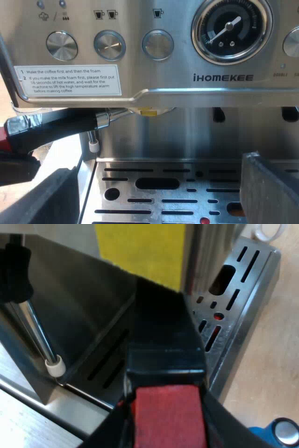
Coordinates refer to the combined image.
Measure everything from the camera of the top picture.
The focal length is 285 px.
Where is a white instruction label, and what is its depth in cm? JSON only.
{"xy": [70, 80], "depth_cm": 19.9}
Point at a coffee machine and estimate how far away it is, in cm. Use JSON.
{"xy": [154, 96], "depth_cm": 20.4}
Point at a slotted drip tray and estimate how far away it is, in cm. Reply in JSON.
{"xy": [154, 169], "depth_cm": 38.6}
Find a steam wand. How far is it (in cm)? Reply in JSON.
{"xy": [93, 140], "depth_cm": 37.6}
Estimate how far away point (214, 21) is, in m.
0.170
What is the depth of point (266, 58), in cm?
18.4
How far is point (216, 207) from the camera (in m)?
0.336
